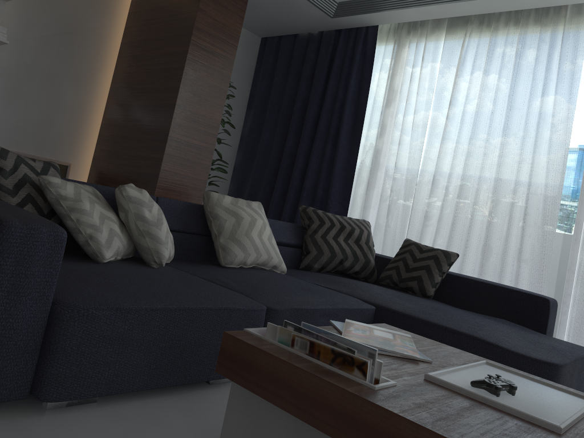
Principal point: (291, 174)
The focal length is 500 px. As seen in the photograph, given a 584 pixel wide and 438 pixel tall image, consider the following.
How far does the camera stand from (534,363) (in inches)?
82.6

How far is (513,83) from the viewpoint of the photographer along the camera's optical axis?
3.84m

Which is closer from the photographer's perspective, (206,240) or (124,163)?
(206,240)

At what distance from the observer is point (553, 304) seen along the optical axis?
9.49ft

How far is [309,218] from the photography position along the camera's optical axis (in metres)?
3.53

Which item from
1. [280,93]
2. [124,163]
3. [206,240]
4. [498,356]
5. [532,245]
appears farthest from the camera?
[280,93]

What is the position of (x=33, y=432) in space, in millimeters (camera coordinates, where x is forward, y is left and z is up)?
(1249, 640, -641)

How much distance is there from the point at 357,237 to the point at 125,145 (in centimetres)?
201

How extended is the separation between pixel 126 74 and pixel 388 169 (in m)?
2.41

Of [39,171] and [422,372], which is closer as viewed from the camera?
[422,372]

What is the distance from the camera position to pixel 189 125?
3.87 metres

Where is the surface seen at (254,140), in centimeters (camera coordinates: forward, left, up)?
(553, 41, 37)

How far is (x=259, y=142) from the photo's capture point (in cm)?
550

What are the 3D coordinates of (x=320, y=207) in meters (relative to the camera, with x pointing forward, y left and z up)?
(4.79, -0.27, -0.32)

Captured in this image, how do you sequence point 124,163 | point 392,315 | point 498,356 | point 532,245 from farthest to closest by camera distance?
point 124,163 → point 532,245 → point 392,315 → point 498,356

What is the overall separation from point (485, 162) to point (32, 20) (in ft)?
12.3

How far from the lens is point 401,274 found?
3.25m

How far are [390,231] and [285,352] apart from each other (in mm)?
3241

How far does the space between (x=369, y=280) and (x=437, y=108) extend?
165 centimetres

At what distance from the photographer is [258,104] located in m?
5.54

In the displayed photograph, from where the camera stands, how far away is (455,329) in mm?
2333

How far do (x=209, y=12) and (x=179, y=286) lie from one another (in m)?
2.63

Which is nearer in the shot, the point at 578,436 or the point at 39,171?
the point at 578,436
